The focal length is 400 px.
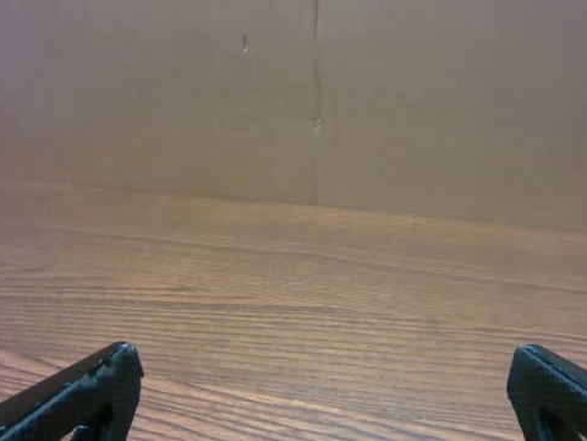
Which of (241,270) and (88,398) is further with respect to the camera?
(241,270)

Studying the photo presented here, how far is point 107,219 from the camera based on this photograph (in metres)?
0.605

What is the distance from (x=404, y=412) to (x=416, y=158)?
382 millimetres

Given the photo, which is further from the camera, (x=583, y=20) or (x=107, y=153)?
(x=107, y=153)

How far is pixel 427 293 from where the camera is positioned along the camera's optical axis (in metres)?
0.432

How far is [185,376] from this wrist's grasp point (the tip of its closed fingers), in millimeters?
275

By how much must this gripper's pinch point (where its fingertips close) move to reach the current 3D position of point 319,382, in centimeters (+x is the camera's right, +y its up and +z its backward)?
(1.5, -9.9, -23.1)

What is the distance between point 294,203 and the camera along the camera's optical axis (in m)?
0.655

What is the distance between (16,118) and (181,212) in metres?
0.348

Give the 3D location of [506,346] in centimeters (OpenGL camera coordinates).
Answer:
(20.1, -11.8, -35.7)

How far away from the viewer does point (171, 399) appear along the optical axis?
1.030 feet

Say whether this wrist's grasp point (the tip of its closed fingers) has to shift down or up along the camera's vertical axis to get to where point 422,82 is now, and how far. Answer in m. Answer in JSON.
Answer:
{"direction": "up", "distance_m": 0.224}

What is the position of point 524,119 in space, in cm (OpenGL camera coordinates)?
(31.8, 13.9, -52.1)

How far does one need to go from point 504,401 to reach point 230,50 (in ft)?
1.757

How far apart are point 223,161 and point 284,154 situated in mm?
104

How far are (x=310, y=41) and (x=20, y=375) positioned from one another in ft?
1.604

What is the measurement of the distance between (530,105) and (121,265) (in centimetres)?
56.7

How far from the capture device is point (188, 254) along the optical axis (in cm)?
51.5

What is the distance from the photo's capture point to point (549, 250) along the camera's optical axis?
0.513m

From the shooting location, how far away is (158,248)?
1.734 feet

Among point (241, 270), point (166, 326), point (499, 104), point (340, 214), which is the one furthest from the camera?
point (340, 214)

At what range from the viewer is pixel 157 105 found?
637 mm

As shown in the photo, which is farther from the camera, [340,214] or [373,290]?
[340,214]

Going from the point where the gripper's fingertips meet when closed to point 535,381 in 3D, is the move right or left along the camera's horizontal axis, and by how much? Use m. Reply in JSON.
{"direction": "right", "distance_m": 0.045}

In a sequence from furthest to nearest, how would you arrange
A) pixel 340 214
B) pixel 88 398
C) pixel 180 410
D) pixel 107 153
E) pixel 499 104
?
pixel 107 153, pixel 340 214, pixel 499 104, pixel 180 410, pixel 88 398

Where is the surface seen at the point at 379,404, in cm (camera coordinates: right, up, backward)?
(6.7, -14.3, -30.4)

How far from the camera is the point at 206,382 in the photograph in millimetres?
329
